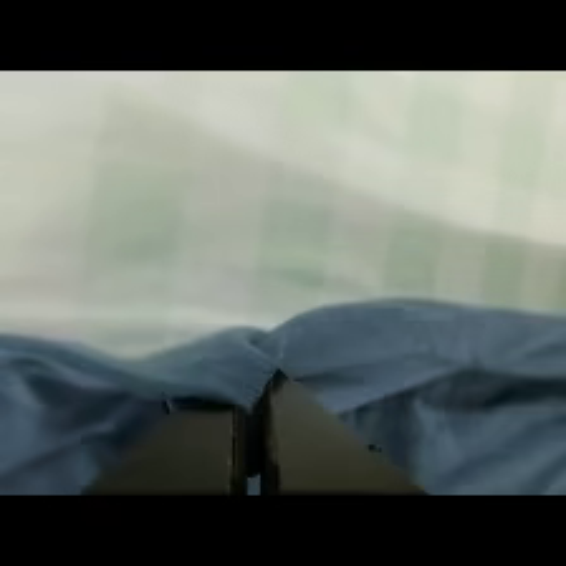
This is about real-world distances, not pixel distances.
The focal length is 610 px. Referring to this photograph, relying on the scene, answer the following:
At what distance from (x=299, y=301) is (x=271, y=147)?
0.07m

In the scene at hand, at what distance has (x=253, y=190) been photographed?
27.9 cm

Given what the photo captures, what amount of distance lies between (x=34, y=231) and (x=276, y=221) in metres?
0.11

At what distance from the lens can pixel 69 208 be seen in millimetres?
236

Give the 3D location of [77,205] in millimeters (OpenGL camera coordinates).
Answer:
(-73, 34, -238)

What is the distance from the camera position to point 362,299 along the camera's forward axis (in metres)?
0.32

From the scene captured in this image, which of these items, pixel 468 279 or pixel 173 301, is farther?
pixel 468 279

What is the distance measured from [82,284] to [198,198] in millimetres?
62

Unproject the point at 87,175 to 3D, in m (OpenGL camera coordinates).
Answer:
(-0.069, 0.046, -0.239)

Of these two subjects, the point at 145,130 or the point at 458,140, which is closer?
the point at 145,130

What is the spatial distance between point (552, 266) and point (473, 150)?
0.11 metres

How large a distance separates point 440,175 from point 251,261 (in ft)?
0.43

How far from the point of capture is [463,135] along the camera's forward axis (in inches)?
13.67

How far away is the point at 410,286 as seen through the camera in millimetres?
337

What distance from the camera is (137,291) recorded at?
0.25 m

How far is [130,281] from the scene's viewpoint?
9.94 inches

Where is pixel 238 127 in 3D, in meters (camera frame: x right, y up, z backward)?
(-0.011, 0.074, -0.272)

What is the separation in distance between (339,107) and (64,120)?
0.443 ft

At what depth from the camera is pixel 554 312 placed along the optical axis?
406 millimetres

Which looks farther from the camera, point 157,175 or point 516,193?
point 516,193

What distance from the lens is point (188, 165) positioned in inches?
10.26
